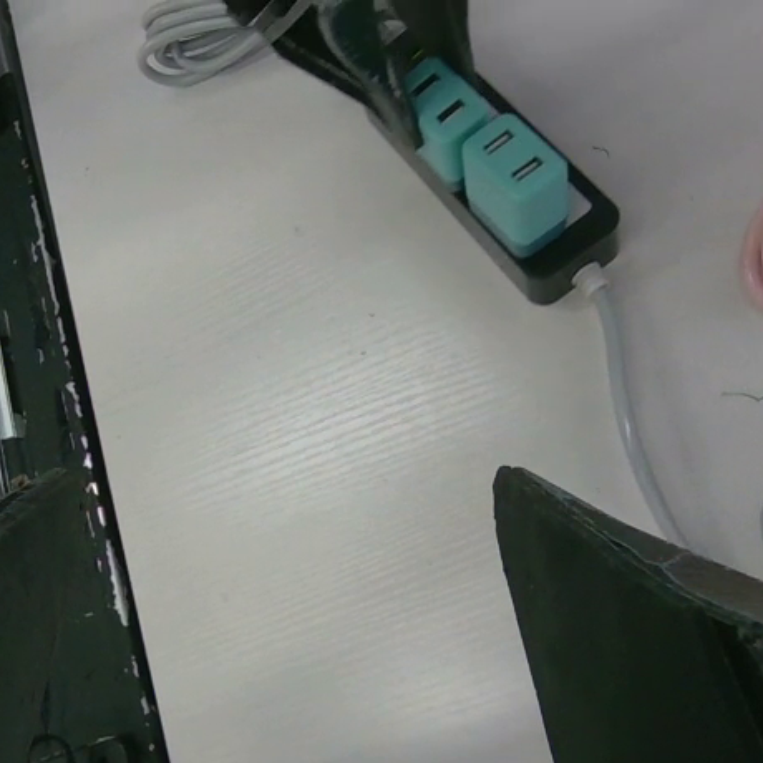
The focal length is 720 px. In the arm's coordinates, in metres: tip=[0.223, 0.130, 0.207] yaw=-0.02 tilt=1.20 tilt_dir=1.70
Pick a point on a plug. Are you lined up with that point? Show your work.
Plug: at (516, 170)
Spot straight below the gripper: (438, 550)
Error right in the picture ≈ 0.051 m
Error up in the picture ≈ 0.140 m
Picture right, in the arm's axes = (cos(yaw), sin(yaw)) = (cos(-0.02), sin(-0.02)) = (1.000, -0.020)
Picture up, in the arm's axes = (-sin(yaw), cos(yaw)) = (0.020, 1.000)
Move = error right × picture right + error up × picture up = 0.051 × (1.000, -0.020) + 0.140 × (0.020, 1.000) = (0.054, 0.139) m
Goal = tip + move = (0.223, 0.130) + (0.054, 0.139) = (0.277, 0.269) m
Length of the move = √(0.054² + 0.139²) = 0.149 m
Lined up (within 0.02 m)? 0.149 ≥ 0.02, so no
